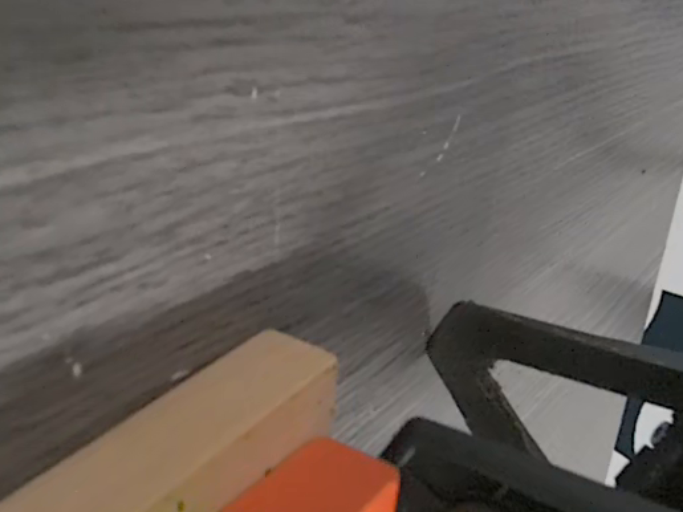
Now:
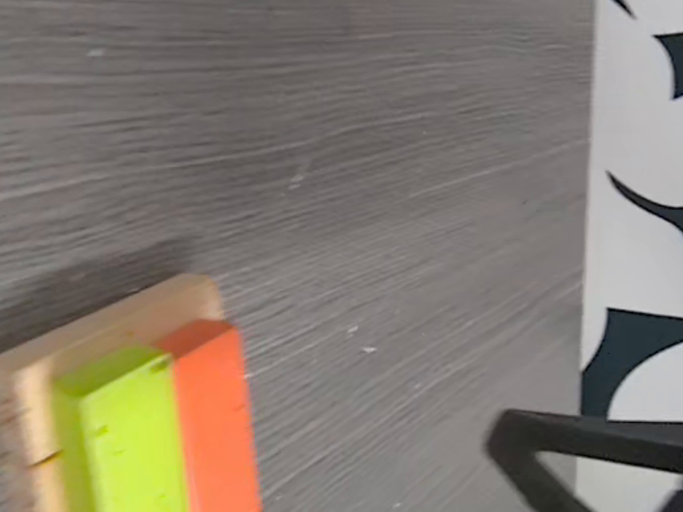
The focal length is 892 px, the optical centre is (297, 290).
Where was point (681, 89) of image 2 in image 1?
out of view
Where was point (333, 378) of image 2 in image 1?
hidden
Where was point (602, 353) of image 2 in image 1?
[649, 342]
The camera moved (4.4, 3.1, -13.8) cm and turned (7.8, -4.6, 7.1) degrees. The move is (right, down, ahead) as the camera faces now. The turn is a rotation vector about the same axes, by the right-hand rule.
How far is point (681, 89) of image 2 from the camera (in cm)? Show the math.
Match in image 1: out of view, so can't triangulate
Depth ≈ 61.3 cm
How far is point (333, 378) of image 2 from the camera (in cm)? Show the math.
Match in image 1: hidden, so can't triangulate
Depth ≈ 36.0 cm
